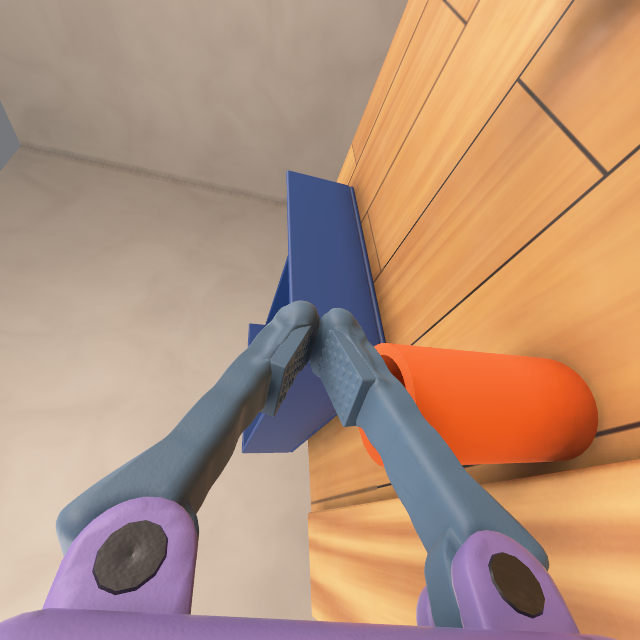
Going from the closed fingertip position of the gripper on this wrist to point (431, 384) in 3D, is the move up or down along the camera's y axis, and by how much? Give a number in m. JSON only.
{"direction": "down", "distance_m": 0.023}

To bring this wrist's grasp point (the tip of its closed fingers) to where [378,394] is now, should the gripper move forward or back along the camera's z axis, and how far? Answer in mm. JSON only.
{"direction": "back", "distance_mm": 38}

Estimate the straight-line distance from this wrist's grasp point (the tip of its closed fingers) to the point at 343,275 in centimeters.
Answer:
28.9

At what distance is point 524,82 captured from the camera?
0.230m

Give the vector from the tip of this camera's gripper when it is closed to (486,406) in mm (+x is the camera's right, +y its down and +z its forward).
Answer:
(78, 34, 7)

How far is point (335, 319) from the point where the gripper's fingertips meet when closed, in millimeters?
19

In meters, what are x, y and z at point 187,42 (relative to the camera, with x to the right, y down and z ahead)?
(-0.813, -1.702, 1.938)

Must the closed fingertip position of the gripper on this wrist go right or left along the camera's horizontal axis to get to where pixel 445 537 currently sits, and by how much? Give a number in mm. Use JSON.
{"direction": "right", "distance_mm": 29}

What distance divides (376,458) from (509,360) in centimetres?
8.8

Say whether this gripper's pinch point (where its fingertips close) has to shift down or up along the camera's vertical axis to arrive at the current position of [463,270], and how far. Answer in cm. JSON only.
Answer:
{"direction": "up", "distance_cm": 4.7}

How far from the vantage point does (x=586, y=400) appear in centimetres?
16.4

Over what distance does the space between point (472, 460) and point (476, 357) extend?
1.96 inches

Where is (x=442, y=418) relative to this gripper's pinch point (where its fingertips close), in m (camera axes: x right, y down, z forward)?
(0.055, 0.037, -0.001)

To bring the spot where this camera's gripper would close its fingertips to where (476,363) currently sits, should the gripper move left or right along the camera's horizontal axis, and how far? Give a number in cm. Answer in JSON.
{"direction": "right", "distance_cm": 8.0}

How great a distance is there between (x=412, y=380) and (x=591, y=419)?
0.106 m

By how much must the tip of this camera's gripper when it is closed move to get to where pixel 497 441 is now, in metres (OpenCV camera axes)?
(0.085, 0.051, 0.010)

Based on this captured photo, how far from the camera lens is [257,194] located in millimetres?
2863

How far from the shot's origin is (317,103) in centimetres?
227.3

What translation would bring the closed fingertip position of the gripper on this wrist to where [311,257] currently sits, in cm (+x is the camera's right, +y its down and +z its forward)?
(-0.9, -8.7, 27.9)

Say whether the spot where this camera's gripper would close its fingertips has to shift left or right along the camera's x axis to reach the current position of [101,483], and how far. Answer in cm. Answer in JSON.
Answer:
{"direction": "left", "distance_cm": 3.6}
